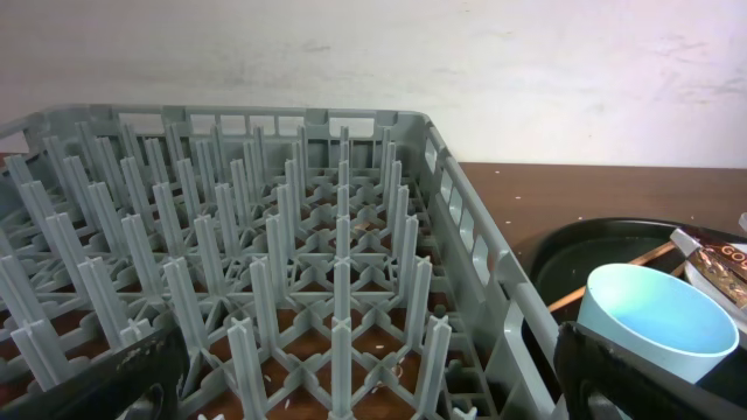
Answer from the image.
Query: With +z pointing forward from the camera, does the chopstick at (657,254) have the greater z coordinate compared with the light-blue cup at (644,309)?
Result: Yes.
Query: In a depth map from this camera where larger values mean farther, would the light-blue cup at (644,309) have a smaller value than the chopstick at (657,254)?
Result: Yes.
Query: Shifting the gripper to the camera's left: is that moving closer to the light-blue cup at (644,309)?
Result: No.
Query: If this photo were printed as a transparency, would the light-blue cup at (644,309) appear on the right or left when viewed face-down?
Result: Left.
